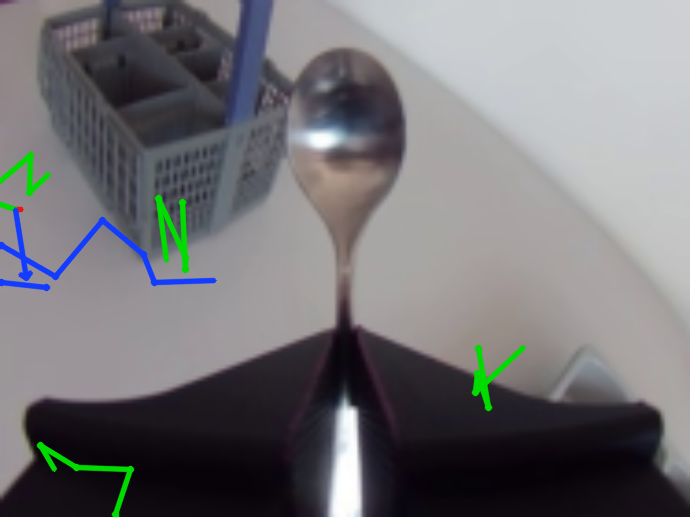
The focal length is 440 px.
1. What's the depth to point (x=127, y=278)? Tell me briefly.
Maybe 312 millimeters.
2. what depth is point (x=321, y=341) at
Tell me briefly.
Roughly 91 millimeters.
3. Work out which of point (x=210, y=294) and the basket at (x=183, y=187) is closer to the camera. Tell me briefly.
That's the basket at (x=183, y=187).
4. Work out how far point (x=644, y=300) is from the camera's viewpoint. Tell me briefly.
Maybe 550 millimeters.
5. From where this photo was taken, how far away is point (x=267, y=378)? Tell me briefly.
Looks like 67 millimeters.
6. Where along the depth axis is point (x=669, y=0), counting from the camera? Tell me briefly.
I'd say 408 millimeters.
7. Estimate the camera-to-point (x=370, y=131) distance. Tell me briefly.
I'd estimate 94 millimeters.
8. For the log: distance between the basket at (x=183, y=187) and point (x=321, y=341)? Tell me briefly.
They're about 234 millimeters apart.
